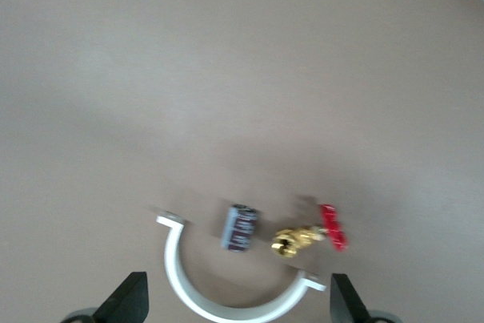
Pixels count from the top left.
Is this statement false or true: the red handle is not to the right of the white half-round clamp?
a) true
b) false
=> b
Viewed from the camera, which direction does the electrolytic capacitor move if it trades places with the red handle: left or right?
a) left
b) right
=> b
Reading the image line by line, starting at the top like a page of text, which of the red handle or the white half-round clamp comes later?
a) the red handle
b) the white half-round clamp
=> b
